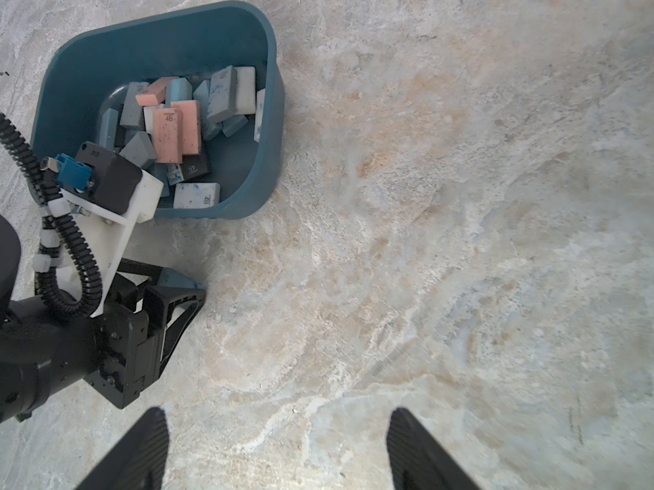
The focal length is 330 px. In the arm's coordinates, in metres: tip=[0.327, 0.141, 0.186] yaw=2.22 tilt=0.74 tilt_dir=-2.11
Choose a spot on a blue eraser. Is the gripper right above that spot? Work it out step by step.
Blue eraser: pixel (178, 87)
Spot straight below the gripper: (353, 357)
Gap right in the picture ~ -0.150 m
Gap up in the picture ~ 0.228 m
Picture right, in the arm's axes = (cos(yaw), sin(yaw)) = (cos(2.22), sin(2.22)) = (-0.605, 0.797)
Picture up, in the arm's axes = (-sin(yaw), cos(yaw)) = (-0.797, -0.605)
Move = gap right * picture right + gap up * picture up = -0.150 * (-0.605, 0.797) + 0.228 * (-0.797, -0.605) = (-0.091, -0.257) m
Goal = tip + move = (0.327, 0.141) + (-0.091, -0.257) = (0.236, -0.116) m
Length of the move = sqrt((-0.091)**2 + (-0.257)**2) = 0.273 m
Lined up (within 0.02 m)? 0.273 >= 0.02, so no
